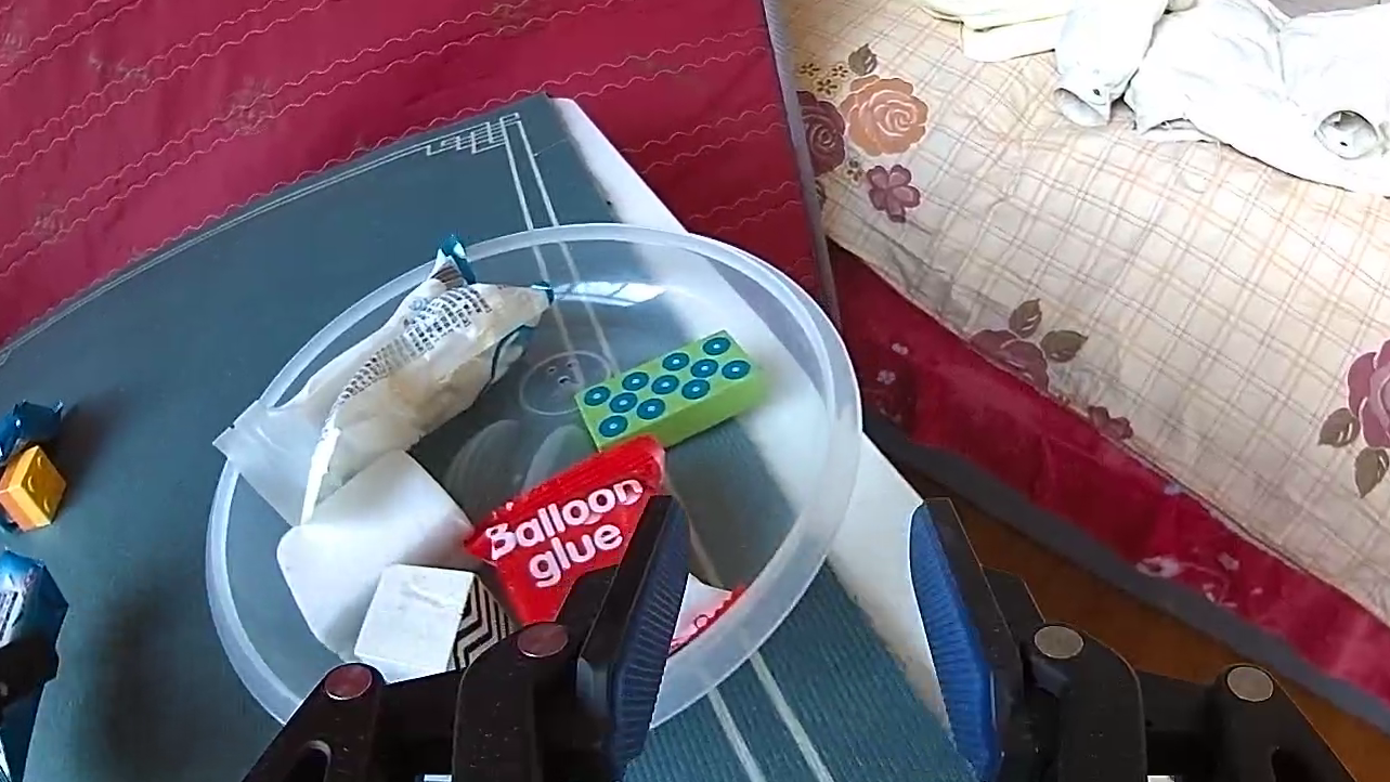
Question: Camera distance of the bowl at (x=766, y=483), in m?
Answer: 0.209 metres

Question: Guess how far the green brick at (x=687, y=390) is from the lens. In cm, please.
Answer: 21.8 centimetres

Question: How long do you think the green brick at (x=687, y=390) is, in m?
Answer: 0.059 metres

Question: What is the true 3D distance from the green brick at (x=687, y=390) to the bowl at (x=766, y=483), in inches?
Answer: 1.6 inches

